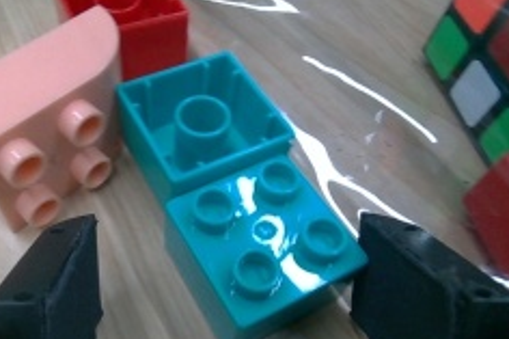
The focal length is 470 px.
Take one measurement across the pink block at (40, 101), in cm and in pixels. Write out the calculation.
Real size: about 3.5 cm
Edges: (13, 52), (88, 189)
Apparent size = sqrt((88 - 13)^2 + (189 - 52)^2) = 156 px
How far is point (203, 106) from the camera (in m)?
0.11
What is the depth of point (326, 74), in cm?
14.9
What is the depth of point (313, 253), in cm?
9.2
